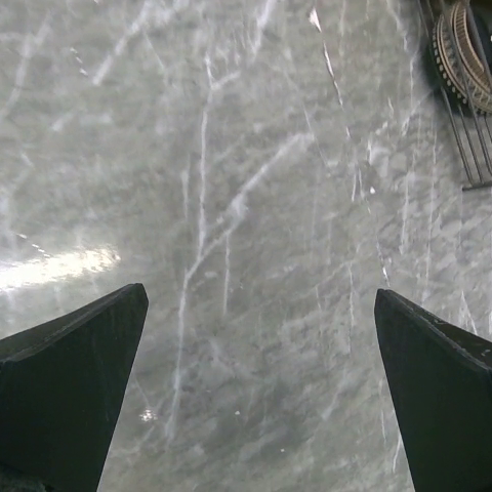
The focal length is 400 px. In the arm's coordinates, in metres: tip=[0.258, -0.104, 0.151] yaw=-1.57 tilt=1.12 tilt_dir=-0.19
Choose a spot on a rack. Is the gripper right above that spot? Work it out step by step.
Rack: at (489, 166)
Spot straight below the gripper: (194, 311)
Offset right in the picture ≈ 0.267 m
Offset up in the picture ≈ 0.141 m
Picture right, in the arm's axes = (cos(yaw), sin(yaw)) = (cos(-1.57), sin(-1.57)) = (0.001, -1.000)
Picture up, in the arm's axes = (-sin(yaw), cos(yaw)) = (1.000, 0.001)
Move = offset right × picture right + offset up × picture up = 0.267 × (0.001, -1.000) + 0.141 × (1.000, 0.001) = (0.141, -0.267) m
Target = tip + move = (0.258, -0.104) + (0.141, -0.267) = (0.399, -0.371) m
Distance to move = √(0.141² + (-0.267)²) = 0.302 m
Lined up (within 0.02 m)? 0.302 ≥ 0.02, so no
